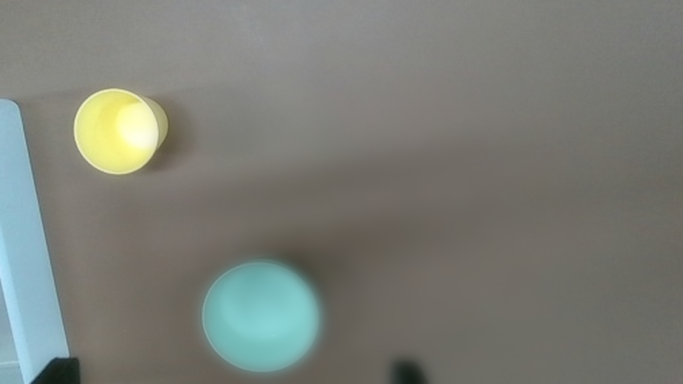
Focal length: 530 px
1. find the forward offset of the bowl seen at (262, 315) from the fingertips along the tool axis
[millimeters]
406
